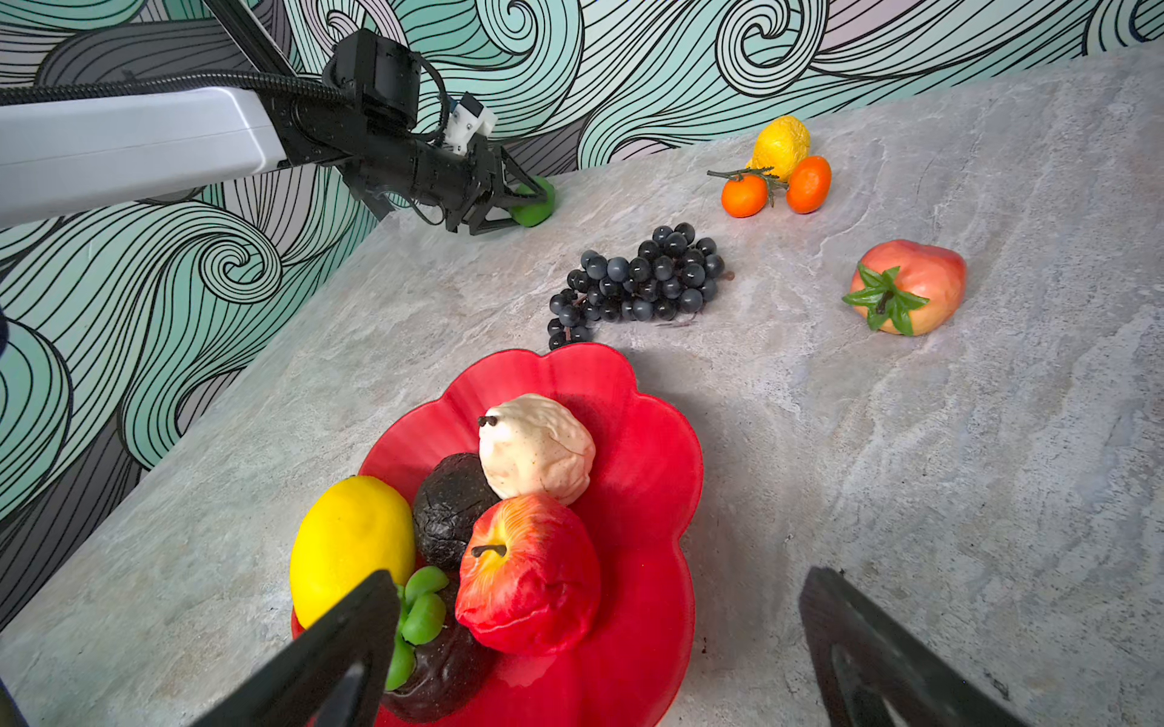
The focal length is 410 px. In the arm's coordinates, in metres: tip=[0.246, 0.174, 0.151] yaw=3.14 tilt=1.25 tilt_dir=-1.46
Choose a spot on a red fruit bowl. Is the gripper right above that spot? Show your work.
Red fruit bowl: pixel (662, 454)
Going straight down, the gripper lands at: (676, 669)
Gap right in the picture ≈ 0.003 m
Gap up in the picture ≈ 0.098 m
Picture right, in the arm's axes = (cos(yaw), sin(yaw)) = (cos(3.14), sin(3.14)) = (-1.000, 0.002)
Picture up, in the arm's axes = (-sin(yaw), cos(yaw)) = (-0.002, -1.000)
Move = gap right * picture right + gap up * picture up = 0.003 * (-1.000, 0.002) + 0.098 * (-0.002, -1.000) = (-0.003, -0.098) m
Target = tip + move = (0.246, 0.174) + (-0.003, -0.098) = (0.243, 0.076) m
Length of the move = sqrt((-0.003)^2 + (-0.098)^2) = 0.098 m
Lined up (within 0.02 m)? 0.098 >= 0.02, so no
